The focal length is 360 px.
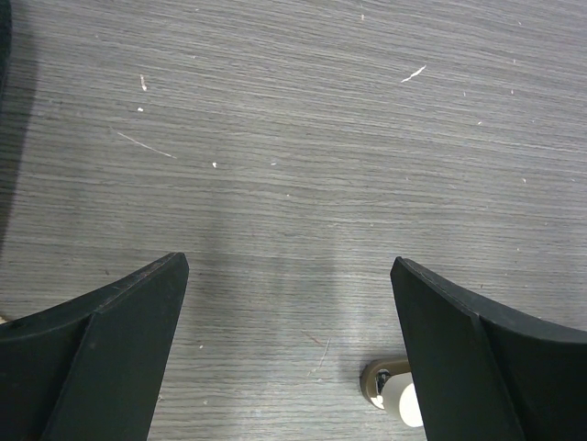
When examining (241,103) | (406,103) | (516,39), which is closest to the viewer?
(241,103)

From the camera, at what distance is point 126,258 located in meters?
0.203

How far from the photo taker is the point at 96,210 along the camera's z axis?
0.669 feet

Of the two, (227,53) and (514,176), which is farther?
(514,176)

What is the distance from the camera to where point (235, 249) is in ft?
0.708

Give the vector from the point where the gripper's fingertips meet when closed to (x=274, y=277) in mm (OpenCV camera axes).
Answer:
(-9, 16, 68)

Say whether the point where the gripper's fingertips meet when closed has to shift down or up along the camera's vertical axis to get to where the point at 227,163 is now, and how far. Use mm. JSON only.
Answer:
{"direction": "up", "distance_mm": 53}

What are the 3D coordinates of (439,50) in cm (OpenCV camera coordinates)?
(11.0, -12.9, 26.9)

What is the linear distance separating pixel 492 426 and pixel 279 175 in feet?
0.580

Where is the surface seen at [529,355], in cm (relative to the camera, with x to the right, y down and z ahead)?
(4.2, 2.4, 6.3)

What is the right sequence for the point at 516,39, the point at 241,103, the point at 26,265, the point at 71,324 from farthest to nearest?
1. the point at 516,39
2. the point at 241,103
3. the point at 26,265
4. the point at 71,324

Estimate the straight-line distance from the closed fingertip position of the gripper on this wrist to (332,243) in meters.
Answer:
0.083

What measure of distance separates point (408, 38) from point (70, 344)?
0.284 m

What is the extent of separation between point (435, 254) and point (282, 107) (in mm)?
142

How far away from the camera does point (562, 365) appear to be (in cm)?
5.6

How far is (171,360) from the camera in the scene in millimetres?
199

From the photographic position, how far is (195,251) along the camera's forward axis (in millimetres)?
211

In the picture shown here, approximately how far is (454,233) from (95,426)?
230 mm

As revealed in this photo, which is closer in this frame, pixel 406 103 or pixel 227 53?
pixel 227 53

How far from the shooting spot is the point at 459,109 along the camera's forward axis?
0.264 meters

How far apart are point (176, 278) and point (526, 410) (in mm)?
113

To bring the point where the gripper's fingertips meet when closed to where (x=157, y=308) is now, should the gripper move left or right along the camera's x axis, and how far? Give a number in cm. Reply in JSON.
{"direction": "left", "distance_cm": 4.2}

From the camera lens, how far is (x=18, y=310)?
0.618ft

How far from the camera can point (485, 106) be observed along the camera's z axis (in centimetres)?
26.9

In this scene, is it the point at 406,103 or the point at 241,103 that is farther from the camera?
the point at 406,103

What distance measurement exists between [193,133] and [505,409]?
0.205 metres

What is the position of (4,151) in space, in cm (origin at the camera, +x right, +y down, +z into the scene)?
(-16.2, -4.0, 19.9)
